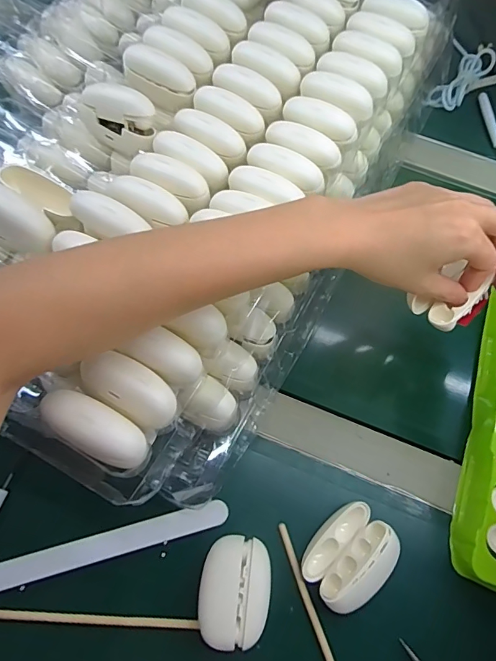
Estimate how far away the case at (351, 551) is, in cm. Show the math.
Endpoints: (388, 524), (319, 596)
Physical size: about 7.4 cm
Size in pixels = sqrt((388 - 319)^2 + (596 - 524)^2) = 100 px
Focal length: about 440 px
Distance = focal length * physical size / size in pixels = 440 * 7.4 / 100 = 32.6 cm
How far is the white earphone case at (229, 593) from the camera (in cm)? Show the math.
Endpoints: (238, 534), (230, 651)
Physical size: about 8.4 cm
Size in pixels = sqrt((238 - 230)^2 + (651 - 534)^2) = 117 px
Distance = focal length * physical size / size in pixels = 440 * 8.4 / 117 = 31.6 cm
